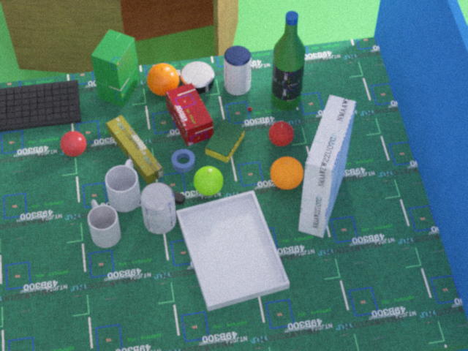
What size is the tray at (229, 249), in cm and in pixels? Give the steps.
Real span ≈ 18.8 cm
Endpoints: (192, 262), (270, 236)
Apparent span = √((270 - 192)² + (262 - 236)²) = 82 px
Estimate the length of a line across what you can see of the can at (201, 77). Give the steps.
Real span ≈ 8.7 cm
Endpoints: (182, 69), (213, 83)
Apparent span = √((213 - 182)² + (83 - 69)²) = 34 px
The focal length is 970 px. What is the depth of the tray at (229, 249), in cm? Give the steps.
Depth = focal length × real span / apparent span = 970 × 18.8 / 82 = 222.4 cm
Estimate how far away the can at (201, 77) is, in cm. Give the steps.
Depth = focal length × real span / apparent span = 970 × 8.7 / 34 = 248.2 cm
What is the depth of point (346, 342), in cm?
206.9
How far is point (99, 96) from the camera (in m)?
2.428
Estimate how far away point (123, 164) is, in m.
2.325
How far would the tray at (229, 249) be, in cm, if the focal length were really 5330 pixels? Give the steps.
Depth = focal length × real span / apparent span = 5330 × 18.8 / 82 = 1222.0 cm
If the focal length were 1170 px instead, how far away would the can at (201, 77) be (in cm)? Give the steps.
Depth = focal length × real span / apparent span = 1170 × 8.7 / 34 = 299.4 cm
